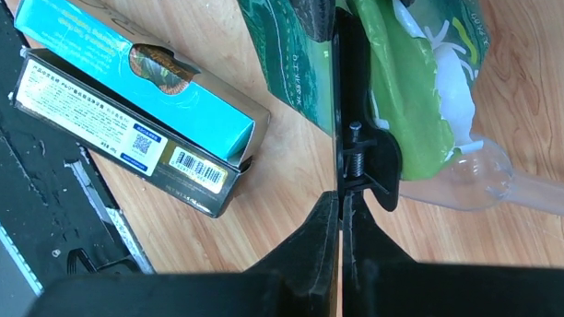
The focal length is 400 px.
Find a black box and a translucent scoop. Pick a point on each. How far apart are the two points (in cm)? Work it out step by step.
Black box: at (57, 95), depth ≈ 30.3 cm
Translucent scoop: at (480, 181), depth ≈ 31.2 cm
Offset in the image plane ≈ 33.6 cm
Depth offset = 31.2 − 30.3 = 0.9 cm
Total distance = √(offset in the image plane² + depth offset²) = √(33.6² + 0.9²) = 33.6 cm
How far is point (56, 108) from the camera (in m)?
0.31
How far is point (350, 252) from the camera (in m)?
0.09
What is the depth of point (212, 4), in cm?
31.7
